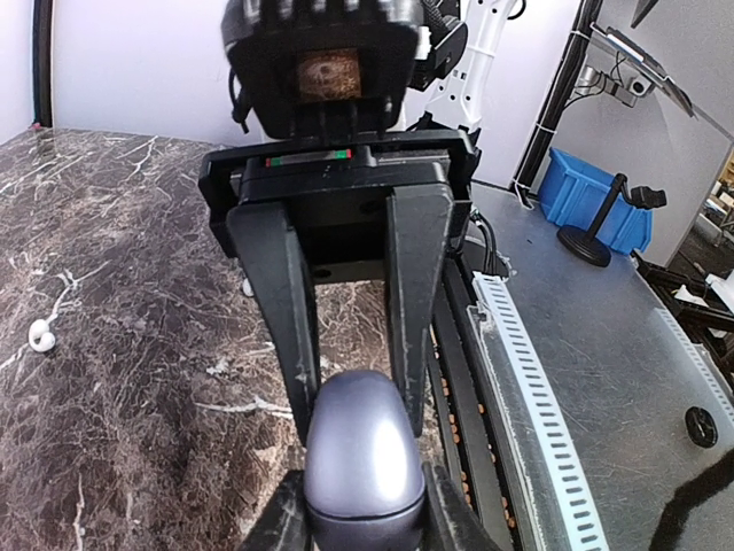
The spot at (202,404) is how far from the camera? approximately 24.9 cm
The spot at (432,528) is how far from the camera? approximately 7.1 cm
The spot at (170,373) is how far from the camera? approximately 26.1 cm
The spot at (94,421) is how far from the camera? approximately 21.1 cm
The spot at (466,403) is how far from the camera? approximately 30.7 cm
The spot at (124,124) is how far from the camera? approximately 65.0 cm
